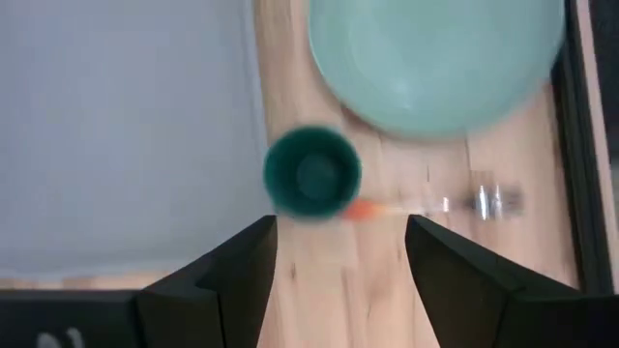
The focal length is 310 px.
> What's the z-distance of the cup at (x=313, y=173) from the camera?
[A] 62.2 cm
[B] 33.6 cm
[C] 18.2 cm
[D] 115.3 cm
[B]
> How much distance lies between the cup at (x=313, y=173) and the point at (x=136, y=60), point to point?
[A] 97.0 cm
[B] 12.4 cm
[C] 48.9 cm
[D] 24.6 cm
[D]
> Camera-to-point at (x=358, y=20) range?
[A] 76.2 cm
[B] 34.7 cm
[B]
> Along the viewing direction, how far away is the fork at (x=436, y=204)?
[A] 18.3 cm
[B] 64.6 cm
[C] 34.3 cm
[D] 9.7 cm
[C]
